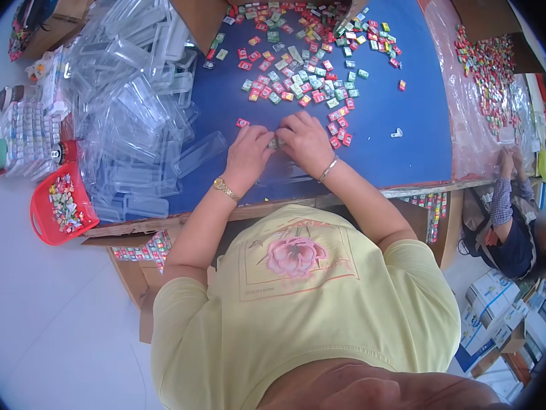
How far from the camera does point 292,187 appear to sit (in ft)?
1.54

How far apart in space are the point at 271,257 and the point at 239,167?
183 mm

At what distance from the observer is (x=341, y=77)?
392 millimetres

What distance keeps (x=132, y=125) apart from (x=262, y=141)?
11.92 inches

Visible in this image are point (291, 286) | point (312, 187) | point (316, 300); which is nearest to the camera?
point (316, 300)

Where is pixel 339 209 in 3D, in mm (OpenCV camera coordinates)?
(152, 11, 467)

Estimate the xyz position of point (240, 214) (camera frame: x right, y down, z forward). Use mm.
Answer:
(-73, 21, 463)

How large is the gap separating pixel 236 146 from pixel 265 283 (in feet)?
0.84

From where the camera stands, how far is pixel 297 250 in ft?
0.88

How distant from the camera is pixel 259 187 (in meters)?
0.47

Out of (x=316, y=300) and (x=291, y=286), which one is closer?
(x=316, y=300)

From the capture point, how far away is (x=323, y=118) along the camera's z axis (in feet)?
1.40

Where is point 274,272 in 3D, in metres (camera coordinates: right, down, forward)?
(0.002, 0.082, 0.251)

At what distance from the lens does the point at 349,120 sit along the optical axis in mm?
425

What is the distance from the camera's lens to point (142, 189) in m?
0.44

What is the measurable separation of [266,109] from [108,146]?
0.41 metres

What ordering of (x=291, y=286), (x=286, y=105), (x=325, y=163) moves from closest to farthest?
(x=291, y=286) < (x=325, y=163) < (x=286, y=105)

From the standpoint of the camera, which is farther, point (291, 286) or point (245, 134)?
point (245, 134)

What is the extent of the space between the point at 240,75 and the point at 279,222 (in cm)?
31.8

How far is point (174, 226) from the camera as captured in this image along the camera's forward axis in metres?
0.47

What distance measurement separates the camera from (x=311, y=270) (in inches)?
9.41

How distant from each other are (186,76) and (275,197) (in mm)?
347

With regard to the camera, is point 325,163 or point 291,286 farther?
point 325,163
